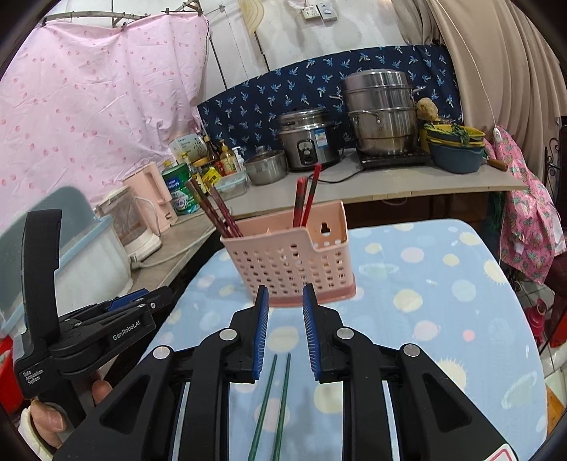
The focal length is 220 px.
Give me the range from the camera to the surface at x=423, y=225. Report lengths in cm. 43.4 centimetres
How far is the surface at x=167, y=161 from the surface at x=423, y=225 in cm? 106.6 centimetres
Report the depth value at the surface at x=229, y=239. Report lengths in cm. 31.8 centimetres
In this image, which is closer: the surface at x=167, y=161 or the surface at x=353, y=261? the surface at x=353, y=261
